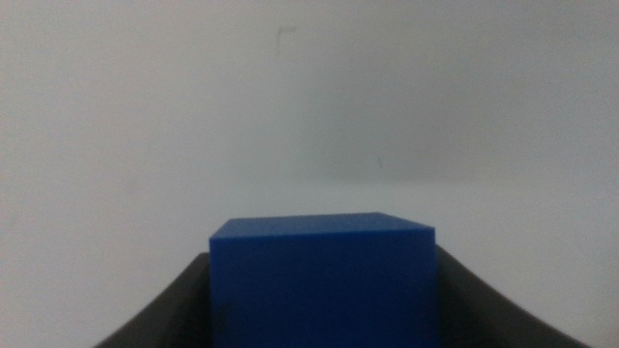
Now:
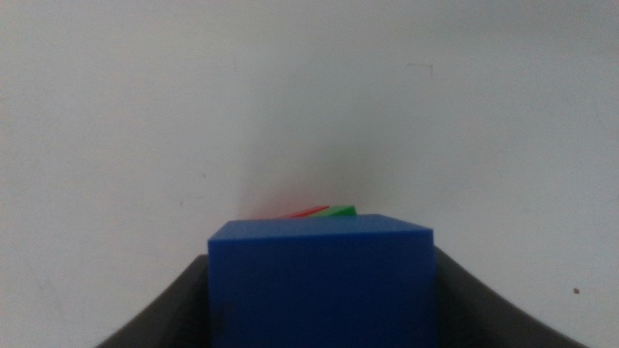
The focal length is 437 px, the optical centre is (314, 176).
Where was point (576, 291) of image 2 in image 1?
out of view
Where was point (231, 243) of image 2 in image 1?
on the gripper
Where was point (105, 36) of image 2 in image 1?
[417, 200]
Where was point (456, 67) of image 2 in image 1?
out of view
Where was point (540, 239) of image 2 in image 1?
out of view
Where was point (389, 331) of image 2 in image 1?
on the gripper
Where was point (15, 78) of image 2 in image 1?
hidden
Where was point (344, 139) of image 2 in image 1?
out of view
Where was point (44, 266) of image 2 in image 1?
out of view
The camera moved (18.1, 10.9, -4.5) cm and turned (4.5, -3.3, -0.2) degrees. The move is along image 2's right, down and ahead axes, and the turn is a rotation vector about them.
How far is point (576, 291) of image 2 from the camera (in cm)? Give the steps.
Match in image 1: out of view, so can't triangulate
Estimated depth ≈ 24.9 cm
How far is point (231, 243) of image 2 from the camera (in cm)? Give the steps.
Match in image 1: it moves with the camera, so can't triangulate
Estimated depth ≈ 10.0 cm
